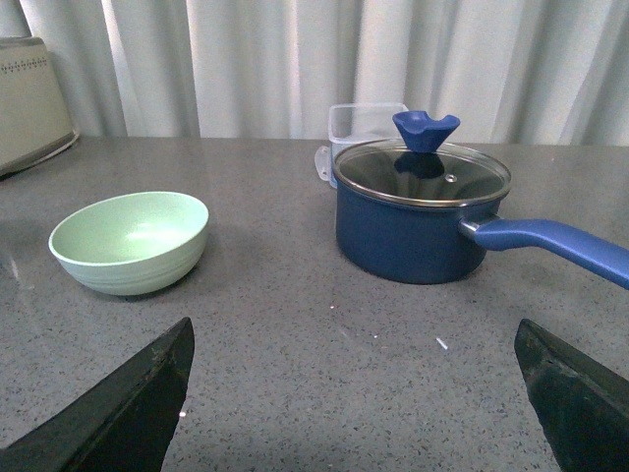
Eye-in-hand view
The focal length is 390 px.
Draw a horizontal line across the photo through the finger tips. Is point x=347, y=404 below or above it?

below

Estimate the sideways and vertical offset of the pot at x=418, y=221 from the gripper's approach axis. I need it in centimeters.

right 7.8, then down 8.2

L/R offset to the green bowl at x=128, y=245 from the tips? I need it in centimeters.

left 20.3

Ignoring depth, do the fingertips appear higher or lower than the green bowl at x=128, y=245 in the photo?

lower

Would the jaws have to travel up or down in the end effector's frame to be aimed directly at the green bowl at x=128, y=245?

down

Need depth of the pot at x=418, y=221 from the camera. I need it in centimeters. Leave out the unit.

33.0

